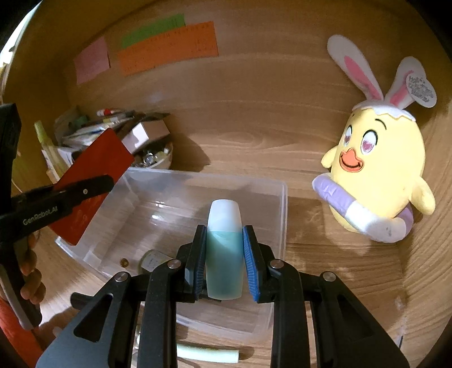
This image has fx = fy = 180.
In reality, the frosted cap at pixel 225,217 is 1 in wide.
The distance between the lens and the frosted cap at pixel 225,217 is 5 in.
